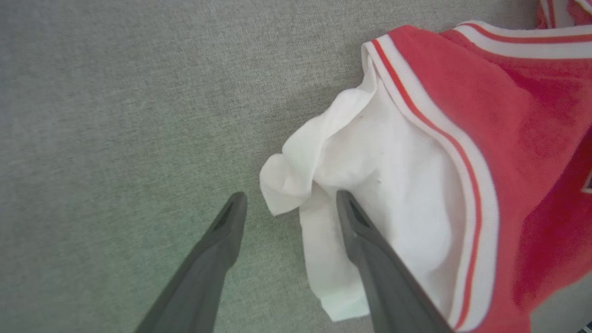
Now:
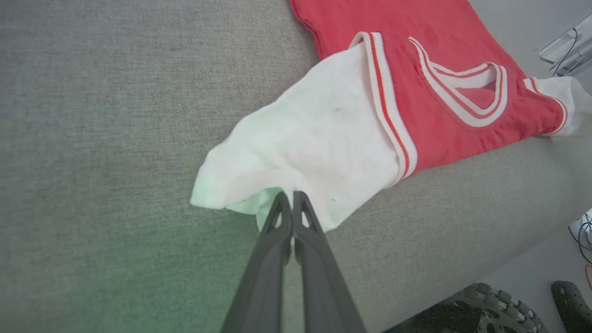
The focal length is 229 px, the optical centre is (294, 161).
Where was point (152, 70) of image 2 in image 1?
out of view
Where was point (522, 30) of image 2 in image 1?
out of view
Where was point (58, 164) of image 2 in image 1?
out of view
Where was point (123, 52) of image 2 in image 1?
out of view
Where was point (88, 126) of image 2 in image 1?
out of view
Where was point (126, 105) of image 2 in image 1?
out of view
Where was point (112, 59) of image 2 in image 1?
out of view
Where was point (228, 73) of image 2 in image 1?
out of view
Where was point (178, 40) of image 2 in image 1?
out of view
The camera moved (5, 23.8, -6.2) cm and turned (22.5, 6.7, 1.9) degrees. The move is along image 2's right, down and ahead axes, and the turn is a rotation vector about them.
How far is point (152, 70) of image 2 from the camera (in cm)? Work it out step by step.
Match in image 1: out of view, so can't triangulate
Estimated depth ≈ 12.0 cm
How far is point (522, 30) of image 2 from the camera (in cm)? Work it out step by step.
Match in image 1: out of view, so can't triangulate
Estimated depth ≈ 35.5 cm
